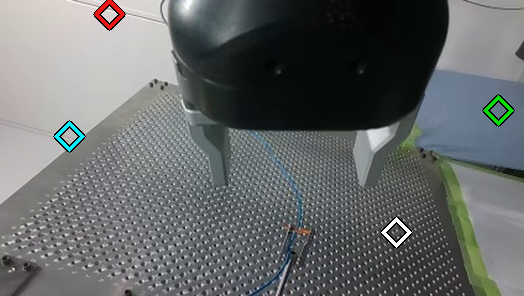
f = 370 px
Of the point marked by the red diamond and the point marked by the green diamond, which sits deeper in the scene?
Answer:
The farther one is the point marked by the red diamond.
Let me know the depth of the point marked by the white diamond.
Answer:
0.73 m or so.
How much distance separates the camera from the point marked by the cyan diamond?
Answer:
Close to 1.83 m.
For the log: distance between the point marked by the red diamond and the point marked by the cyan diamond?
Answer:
0.68 m or so.
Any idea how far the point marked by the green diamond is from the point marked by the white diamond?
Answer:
They're about 0.80 m apart.
